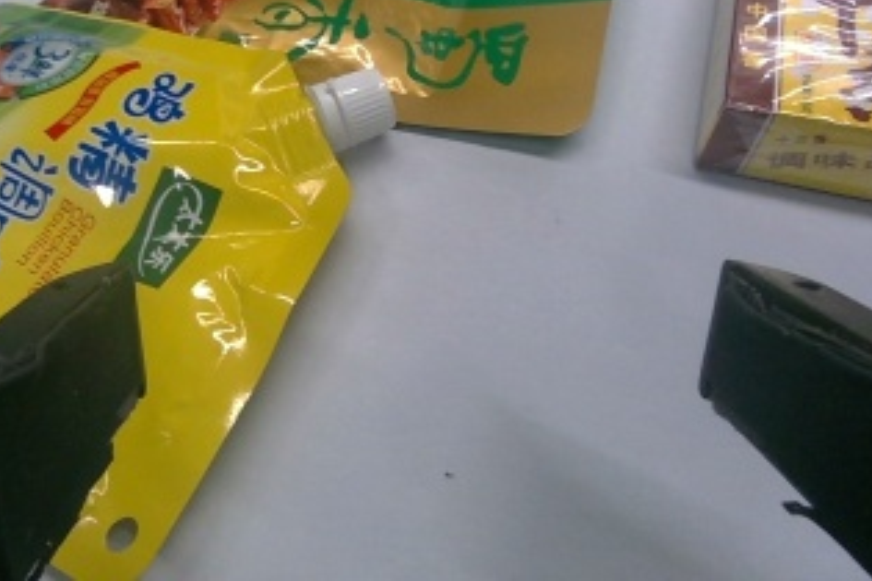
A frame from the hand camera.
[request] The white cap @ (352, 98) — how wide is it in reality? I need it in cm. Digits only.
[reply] 2
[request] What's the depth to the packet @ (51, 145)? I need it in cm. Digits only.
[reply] 17
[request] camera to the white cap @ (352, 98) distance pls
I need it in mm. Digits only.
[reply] 174
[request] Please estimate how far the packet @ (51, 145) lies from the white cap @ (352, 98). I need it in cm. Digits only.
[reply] 9
